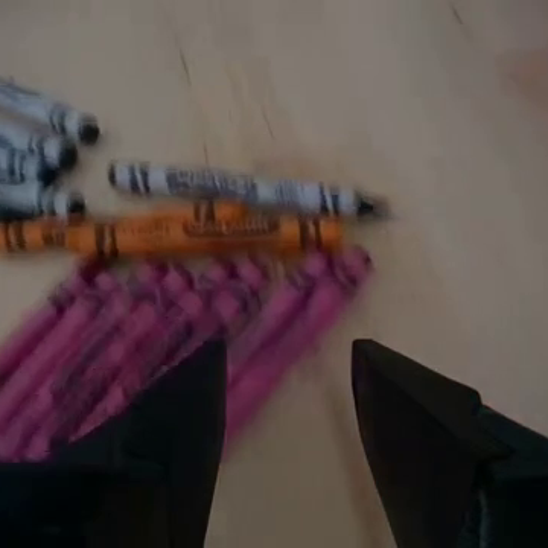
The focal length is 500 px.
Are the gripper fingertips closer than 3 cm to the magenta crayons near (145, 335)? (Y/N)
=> N
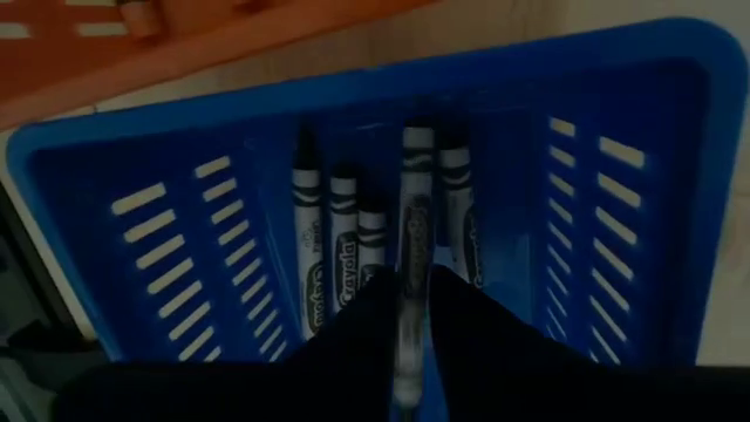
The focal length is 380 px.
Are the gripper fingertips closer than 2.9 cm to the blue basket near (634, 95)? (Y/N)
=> N
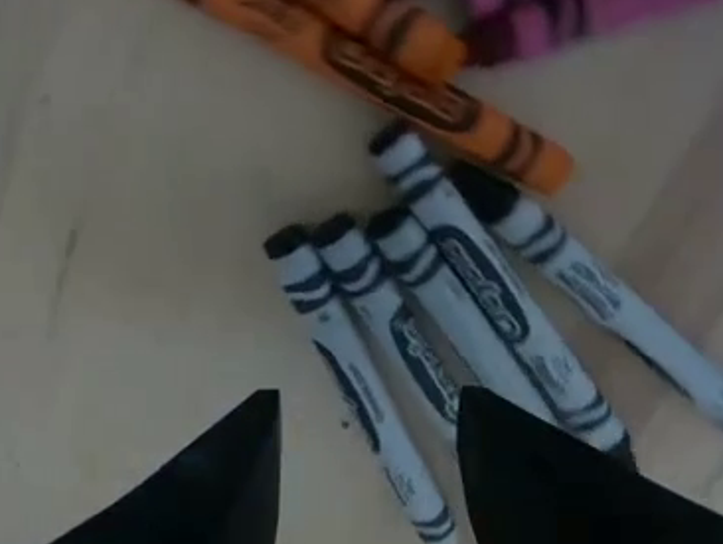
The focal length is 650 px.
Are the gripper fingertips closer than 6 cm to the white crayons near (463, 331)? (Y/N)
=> Y
